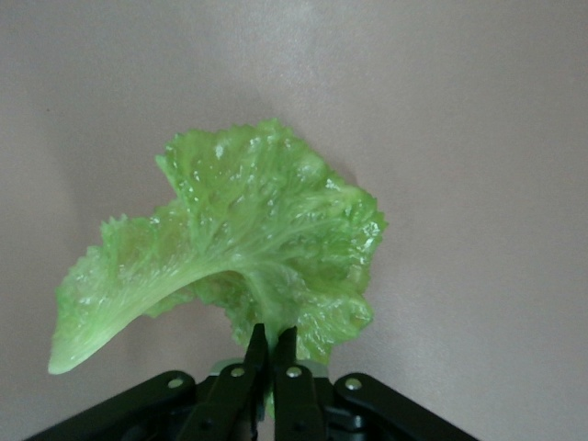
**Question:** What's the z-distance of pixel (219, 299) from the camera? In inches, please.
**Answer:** 6.3 in or so.

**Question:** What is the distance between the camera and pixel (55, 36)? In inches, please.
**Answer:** 7.1 in or so.

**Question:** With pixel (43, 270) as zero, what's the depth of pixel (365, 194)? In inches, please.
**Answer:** That's about -1.9 in.

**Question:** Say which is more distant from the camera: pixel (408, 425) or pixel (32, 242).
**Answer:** Pixel (32, 242) is more distant.

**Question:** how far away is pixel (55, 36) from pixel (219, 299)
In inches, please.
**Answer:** Best guess: 6.2 in.

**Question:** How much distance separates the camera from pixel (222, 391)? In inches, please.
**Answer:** Its depth is about 4.3 in.

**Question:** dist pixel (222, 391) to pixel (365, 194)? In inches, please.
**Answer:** Just about 3.7 in.

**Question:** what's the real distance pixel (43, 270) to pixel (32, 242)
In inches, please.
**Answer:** The distance is about 0.7 in.

